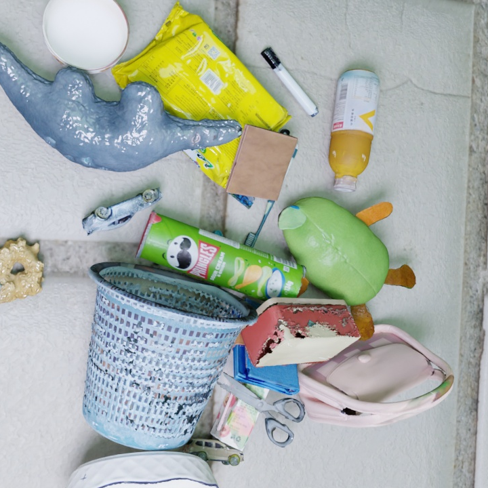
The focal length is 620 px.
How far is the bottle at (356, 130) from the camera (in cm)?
98.8
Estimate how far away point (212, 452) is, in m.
0.901
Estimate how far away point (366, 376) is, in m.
0.862
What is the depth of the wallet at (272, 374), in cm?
91.5
